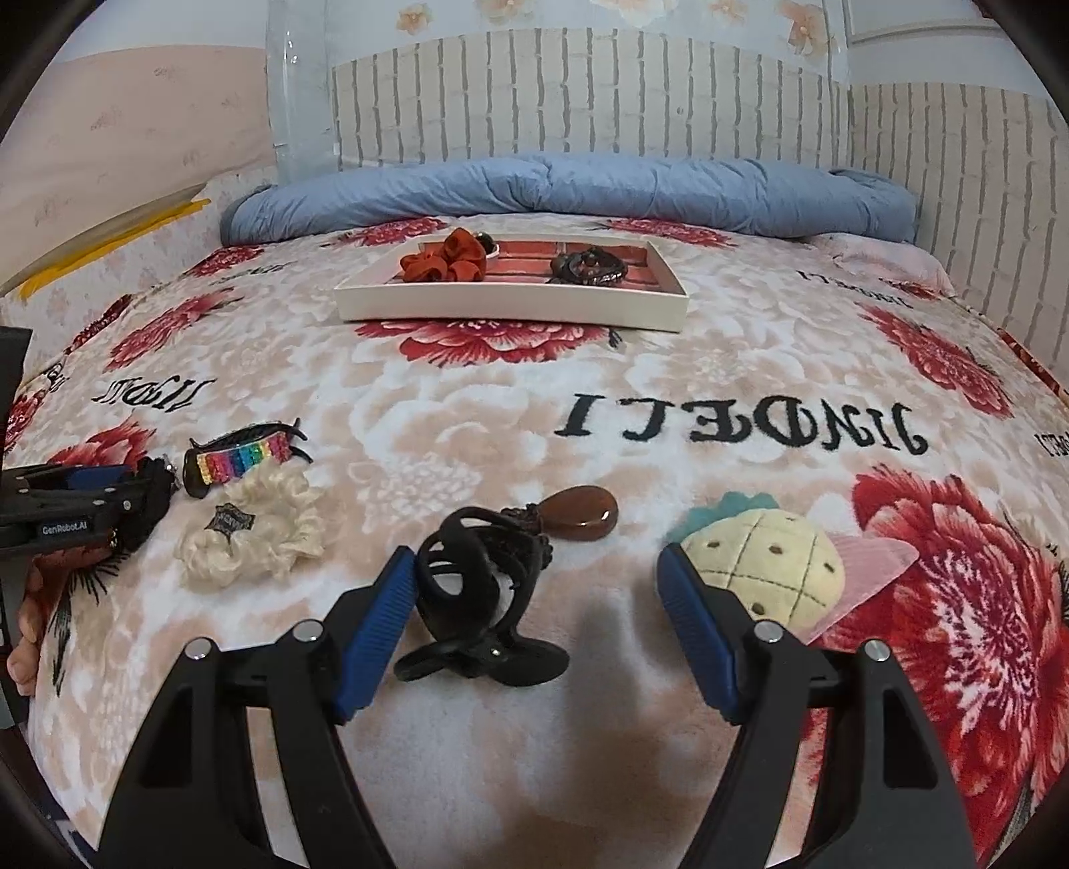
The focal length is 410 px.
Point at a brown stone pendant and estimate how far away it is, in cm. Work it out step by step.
Position in the image: (581, 515)
Opposite edges: (561, 490), (561, 539)
Size in pixels = 539 - 490 = 49 px
Real size: about 2.1 cm
Distance = focal length * real size / size in pixels = 410 * 2.1 / 49 = 17.6 cm
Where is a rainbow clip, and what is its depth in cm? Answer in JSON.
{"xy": [240, 458], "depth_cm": 18.6}
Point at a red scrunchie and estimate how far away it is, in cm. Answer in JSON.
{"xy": [447, 261], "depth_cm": 41.7}
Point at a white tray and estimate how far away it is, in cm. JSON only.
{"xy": [508, 311], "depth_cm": 34.4}
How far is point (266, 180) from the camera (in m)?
1.018
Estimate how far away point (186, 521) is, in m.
0.157
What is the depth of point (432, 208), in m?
0.850
